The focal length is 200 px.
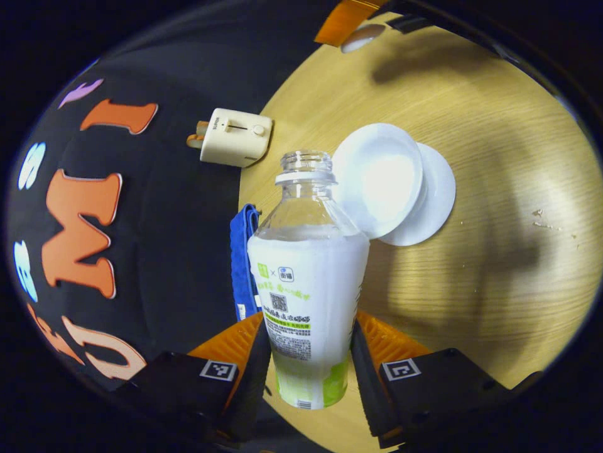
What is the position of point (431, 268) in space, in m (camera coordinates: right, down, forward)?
(0.088, 0.032, 0.114)

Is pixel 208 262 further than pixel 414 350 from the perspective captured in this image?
Yes

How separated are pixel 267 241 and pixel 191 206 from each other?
0.553 m

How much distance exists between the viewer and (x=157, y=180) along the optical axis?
466mm

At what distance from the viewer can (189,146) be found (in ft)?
1.647

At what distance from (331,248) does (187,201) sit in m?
0.575

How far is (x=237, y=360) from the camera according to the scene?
73mm

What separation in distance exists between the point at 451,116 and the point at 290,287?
164mm

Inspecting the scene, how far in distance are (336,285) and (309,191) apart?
52mm

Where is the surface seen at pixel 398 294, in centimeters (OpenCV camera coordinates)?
(7.4, 5.8, 13.3)

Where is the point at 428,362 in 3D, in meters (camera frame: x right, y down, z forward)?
(0.055, 0.067, 0.055)

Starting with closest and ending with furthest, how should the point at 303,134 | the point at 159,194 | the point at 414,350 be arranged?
1. the point at 414,350
2. the point at 303,134
3. the point at 159,194

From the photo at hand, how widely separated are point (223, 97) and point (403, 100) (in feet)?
2.143

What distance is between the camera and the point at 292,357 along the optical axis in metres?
0.092

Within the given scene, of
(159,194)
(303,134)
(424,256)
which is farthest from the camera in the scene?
(159,194)

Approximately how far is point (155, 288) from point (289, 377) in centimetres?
54.5

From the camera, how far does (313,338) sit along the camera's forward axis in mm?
87

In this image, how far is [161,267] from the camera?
46.9 centimetres

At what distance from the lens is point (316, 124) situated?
0.782 feet

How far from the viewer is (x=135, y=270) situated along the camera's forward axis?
414 mm

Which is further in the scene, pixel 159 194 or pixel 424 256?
pixel 159 194

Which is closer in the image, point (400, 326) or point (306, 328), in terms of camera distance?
point (306, 328)

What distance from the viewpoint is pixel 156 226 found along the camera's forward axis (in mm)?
478
